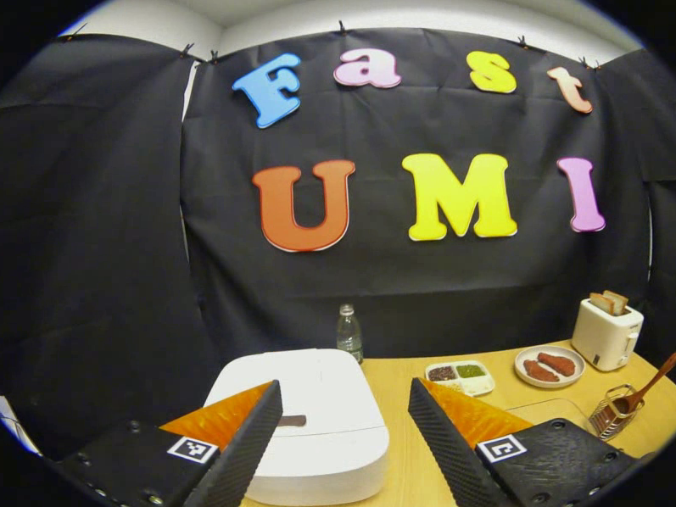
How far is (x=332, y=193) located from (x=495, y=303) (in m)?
0.642

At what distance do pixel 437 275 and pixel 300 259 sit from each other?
0.421m

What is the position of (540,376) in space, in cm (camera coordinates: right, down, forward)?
(48.1, 33.1, 44.2)

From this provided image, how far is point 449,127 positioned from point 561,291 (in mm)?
732

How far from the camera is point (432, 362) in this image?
0.649m

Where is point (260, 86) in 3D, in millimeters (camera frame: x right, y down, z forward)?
(-292, -690, 776)

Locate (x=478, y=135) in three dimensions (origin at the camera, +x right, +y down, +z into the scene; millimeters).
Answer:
(448, -447, 713)

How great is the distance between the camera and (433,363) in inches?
25.29

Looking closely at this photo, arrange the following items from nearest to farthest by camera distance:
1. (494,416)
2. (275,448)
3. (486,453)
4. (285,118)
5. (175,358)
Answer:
(486,453)
(494,416)
(275,448)
(175,358)
(285,118)

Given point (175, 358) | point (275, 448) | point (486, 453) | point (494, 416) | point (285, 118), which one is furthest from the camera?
point (285, 118)

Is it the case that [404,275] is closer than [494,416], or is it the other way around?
[494,416]

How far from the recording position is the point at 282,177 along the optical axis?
0.813 meters

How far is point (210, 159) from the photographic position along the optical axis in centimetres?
80.4

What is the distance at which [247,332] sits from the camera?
34.18 inches

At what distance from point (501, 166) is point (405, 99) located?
39.9cm

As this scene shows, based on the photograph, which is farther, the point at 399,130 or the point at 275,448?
the point at 399,130

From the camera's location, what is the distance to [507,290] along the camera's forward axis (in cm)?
71.9

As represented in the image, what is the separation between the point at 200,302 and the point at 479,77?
133.5 centimetres

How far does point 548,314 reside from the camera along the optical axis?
27.37 inches

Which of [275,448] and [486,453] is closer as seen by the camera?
[486,453]

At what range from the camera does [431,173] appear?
758mm

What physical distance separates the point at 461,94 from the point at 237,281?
105.0cm

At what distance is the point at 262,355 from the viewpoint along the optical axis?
0.440 meters
